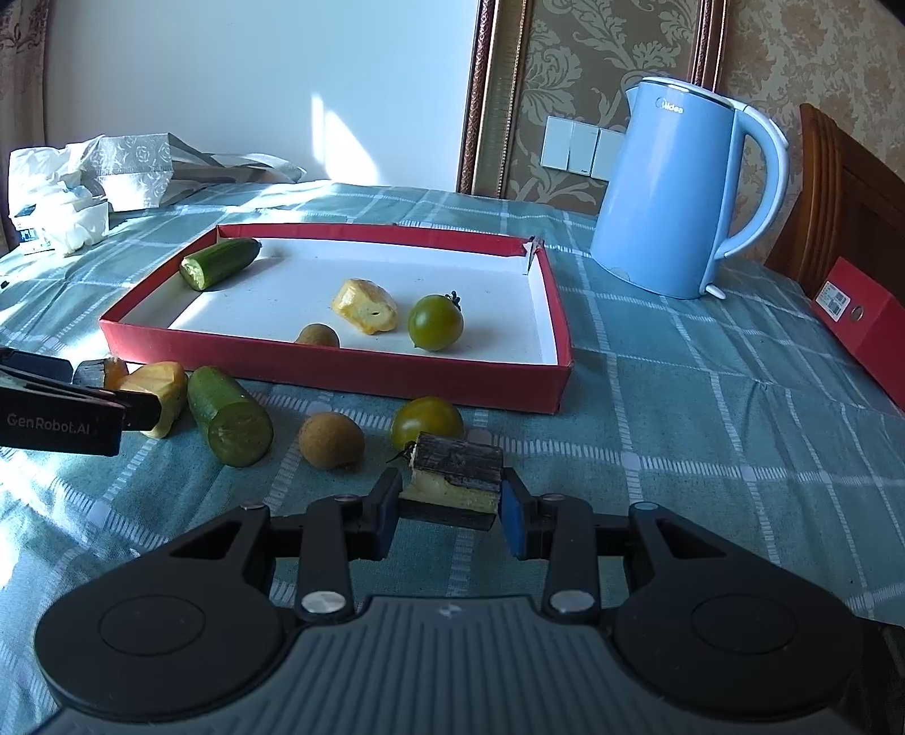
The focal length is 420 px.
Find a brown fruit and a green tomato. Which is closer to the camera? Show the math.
Brown fruit: pixel (331, 440), depth ≈ 18.8 cm
Green tomato: pixel (435, 320), depth ≈ 26.2 cm
Comparison: 18.8 < 26.2
Closer: brown fruit
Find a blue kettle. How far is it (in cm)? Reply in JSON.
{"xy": [661, 236], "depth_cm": 38.6}
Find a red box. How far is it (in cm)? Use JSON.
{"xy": [516, 386], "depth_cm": 22.7}
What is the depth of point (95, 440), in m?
0.119
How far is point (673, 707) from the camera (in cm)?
3.3
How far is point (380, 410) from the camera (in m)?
0.235
